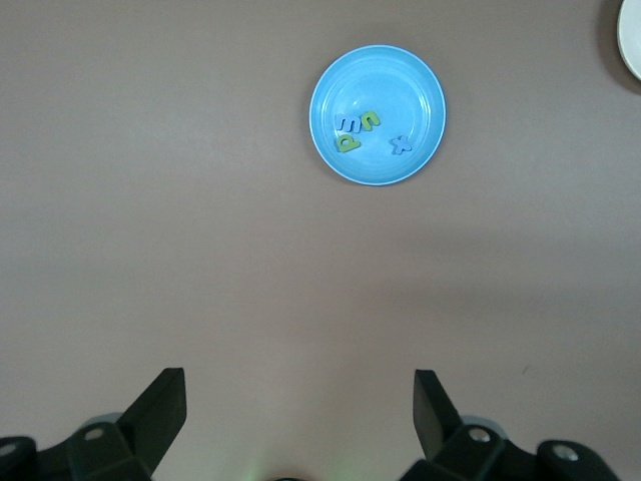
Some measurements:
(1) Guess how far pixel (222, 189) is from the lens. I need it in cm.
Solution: Approximately 62.1 centimeters.
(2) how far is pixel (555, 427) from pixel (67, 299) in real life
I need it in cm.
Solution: Approximately 86.9 centimeters.
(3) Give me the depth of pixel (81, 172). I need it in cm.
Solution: Approximately 62.5 centimeters.
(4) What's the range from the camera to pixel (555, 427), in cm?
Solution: Approximately 66.3 centimeters.
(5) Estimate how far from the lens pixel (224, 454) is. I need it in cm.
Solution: Approximately 70.1 centimeters.
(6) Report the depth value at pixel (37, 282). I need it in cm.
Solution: Approximately 65.9 centimeters.
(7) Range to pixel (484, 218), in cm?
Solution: Approximately 61.2 centimeters.
